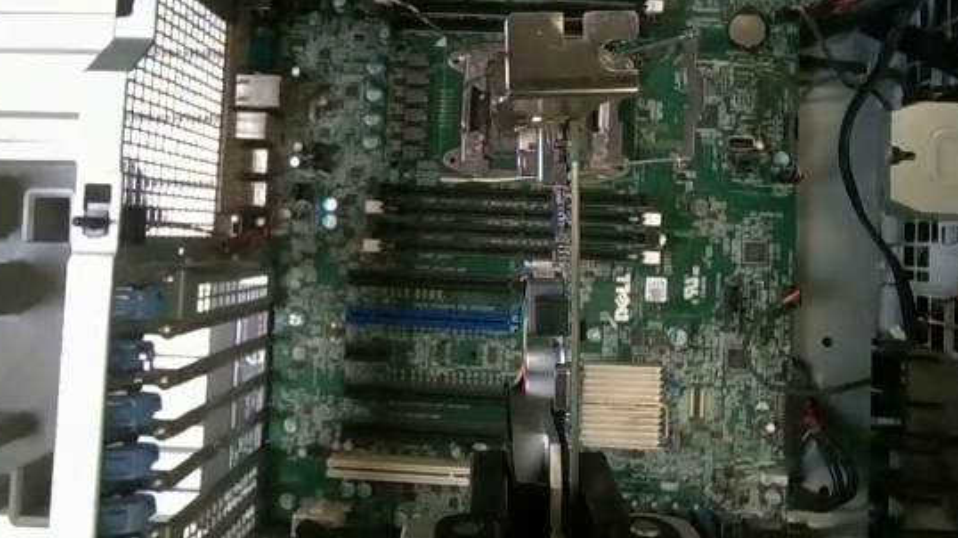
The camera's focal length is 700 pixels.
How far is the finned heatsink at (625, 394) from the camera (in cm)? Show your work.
Actual span ≈ 4.5 cm
Endpoints: (625, 364), (625, 449)
Apparent span = 449 − 364 = 85 px
Depth = focal length × actual span / apparent span = 700 × 4.5 / 85 = 37.1 cm
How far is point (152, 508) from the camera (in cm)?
27.3
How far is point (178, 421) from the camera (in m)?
0.293
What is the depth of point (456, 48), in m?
0.395
